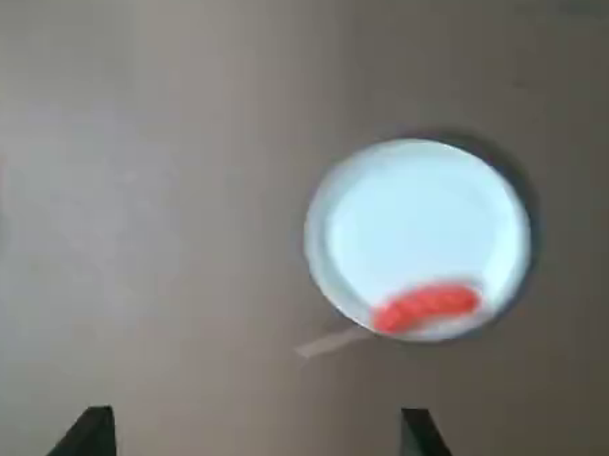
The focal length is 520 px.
the white plate @ (415, 213) camera distance - 18.2 inches
fingers-to-white plate @ (415, 213) vertical offset, tool frame - up 1.4 inches
the orange handle @ (442, 301) left-right relation to gripper - right
end effector to the orange handle @ (442, 301) axial - 12.0 inches
lateral correction for the white plate @ (415, 213) - right
